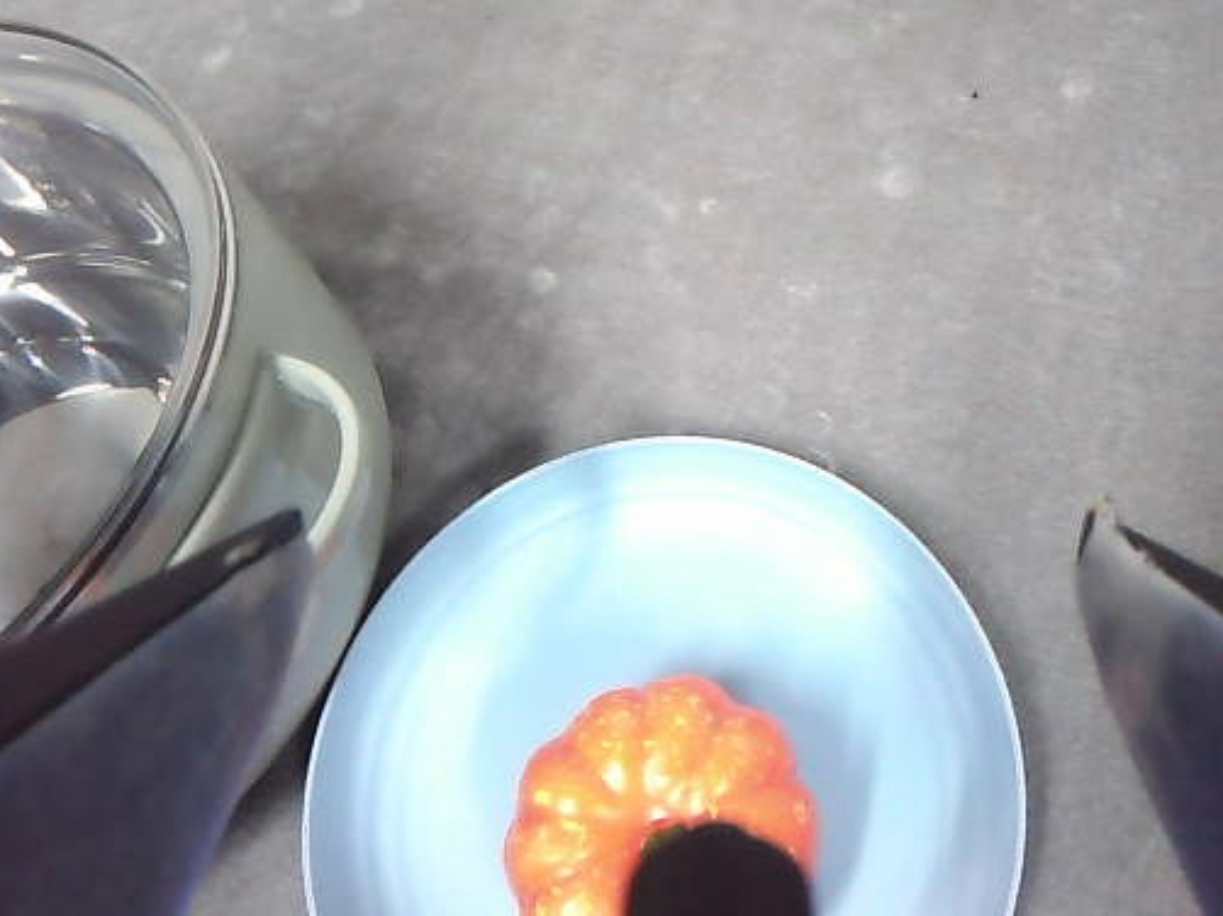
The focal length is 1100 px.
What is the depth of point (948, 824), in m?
0.310
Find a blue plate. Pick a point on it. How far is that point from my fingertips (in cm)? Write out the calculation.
Where the fingertips would meet: at (698, 540), depth ≈ 13.4 cm
Blue plate: at (634, 561), depth ≈ 35.9 cm
Forward = object depth − fingertip depth = 35.9 − 13.4 = 22.5 cm
Right of the fingertips ≈ -2.1 cm
Down from the fingertips ≈ 5.0 cm
Distance = √(forward² + right² + down²) = √(22.5² + (-2.1)² + 5.0²) = 23.1 cm
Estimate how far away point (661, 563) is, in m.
0.358
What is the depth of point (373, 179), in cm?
46.2
